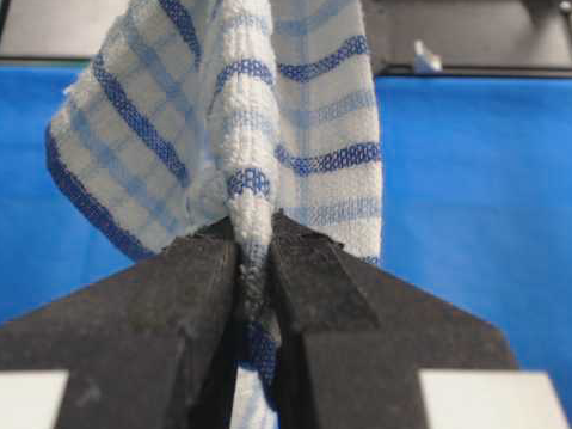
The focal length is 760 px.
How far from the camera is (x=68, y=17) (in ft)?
2.775

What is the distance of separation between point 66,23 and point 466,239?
49.3cm

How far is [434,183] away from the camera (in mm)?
740

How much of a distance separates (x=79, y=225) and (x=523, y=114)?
0.457 meters

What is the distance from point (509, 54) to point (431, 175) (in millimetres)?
186

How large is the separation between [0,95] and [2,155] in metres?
0.079

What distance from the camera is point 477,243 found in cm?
70.6

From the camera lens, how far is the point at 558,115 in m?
0.787

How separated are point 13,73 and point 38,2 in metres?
0.114

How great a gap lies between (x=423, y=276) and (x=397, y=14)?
0.333m

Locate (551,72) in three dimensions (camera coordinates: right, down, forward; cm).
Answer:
(27.8, -14.9, 80.8)

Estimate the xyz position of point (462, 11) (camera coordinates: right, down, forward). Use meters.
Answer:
(0.201, -0.231, 0.871)

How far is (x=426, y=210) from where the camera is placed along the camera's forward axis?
724mm

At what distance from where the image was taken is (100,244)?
27.30 inches

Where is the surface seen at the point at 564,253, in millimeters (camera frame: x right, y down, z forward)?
(252, 36, 702)

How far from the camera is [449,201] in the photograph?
73.0 centimetres

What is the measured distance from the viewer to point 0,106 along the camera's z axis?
2.544 ft

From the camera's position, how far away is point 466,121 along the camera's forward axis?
0.780 m
